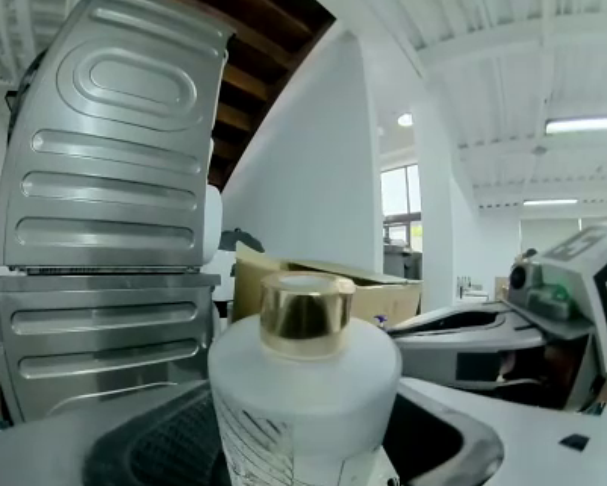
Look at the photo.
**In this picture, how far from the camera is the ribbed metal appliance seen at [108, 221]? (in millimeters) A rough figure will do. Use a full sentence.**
The depth of the ribbed metal appliance seen at [108, 221] is 385 mm.

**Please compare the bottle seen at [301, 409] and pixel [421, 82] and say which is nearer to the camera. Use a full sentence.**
Looking at the bottle seen at [301, 409] and pixel [421, 82], what sits nearer the lens is the bottle seen at [301, 409].

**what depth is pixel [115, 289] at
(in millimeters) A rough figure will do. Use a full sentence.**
Along the camera's viewing axis, pixel [115, 289] is 385 mm out.

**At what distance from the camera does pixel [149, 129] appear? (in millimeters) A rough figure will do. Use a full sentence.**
In camera coordinates, pixel [149, 129] has a depth of 452 mm.

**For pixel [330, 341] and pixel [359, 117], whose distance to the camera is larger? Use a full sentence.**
Out of pixel [330, 341] and pixel [359, 117], the one further from the camera is pixel [359, 117].

